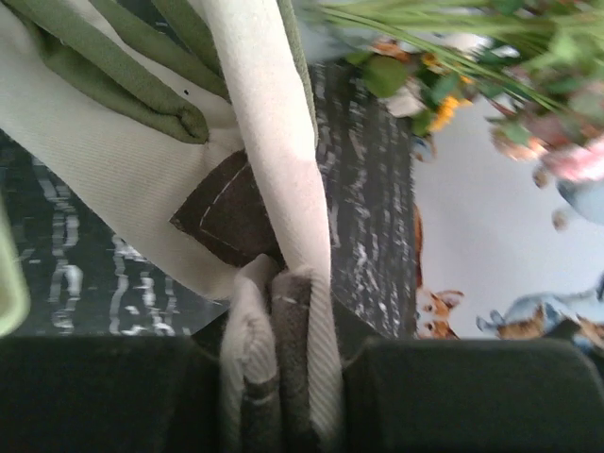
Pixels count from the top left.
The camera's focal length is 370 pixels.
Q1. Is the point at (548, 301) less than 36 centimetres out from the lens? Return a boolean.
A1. false

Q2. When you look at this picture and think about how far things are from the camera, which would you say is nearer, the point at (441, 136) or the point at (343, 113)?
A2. the point at (343, 113)

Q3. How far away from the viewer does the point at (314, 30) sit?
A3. 41.8 centimetres

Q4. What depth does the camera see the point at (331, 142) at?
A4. 63.1 centimetres

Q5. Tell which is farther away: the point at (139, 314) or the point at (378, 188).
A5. the point at (378, 188)

